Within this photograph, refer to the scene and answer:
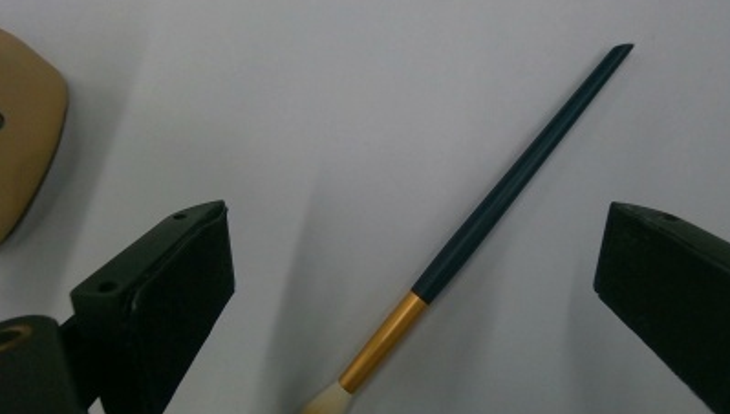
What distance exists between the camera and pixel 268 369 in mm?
128

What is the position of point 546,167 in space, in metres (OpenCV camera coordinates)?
(0.060, -0.013, 0.129)

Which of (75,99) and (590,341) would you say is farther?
(75,99)

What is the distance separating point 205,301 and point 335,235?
5.8 centimetres

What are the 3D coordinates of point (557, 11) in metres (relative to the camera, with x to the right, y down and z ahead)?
(0.067, -0.068, 0.136)

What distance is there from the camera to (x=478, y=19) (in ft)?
0.454

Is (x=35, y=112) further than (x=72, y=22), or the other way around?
(x=72, y=22)

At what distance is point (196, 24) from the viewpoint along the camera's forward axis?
14.7 centimetres

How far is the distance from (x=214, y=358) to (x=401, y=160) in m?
0.089

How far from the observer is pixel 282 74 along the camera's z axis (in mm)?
142

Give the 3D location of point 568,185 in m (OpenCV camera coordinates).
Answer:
(0.066, -0.007, 0.128)

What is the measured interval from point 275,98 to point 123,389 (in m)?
0.104

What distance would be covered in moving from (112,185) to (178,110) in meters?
0.035

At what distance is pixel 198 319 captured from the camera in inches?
3.04

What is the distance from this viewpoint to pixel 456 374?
4.83 inches

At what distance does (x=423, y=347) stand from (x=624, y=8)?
0.134 meters

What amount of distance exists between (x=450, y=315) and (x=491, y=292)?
0.049ft

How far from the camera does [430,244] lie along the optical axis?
12.9 cm

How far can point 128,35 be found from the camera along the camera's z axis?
149 mm

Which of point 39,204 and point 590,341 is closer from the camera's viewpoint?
point 590,341

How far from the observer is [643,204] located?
0.409ft
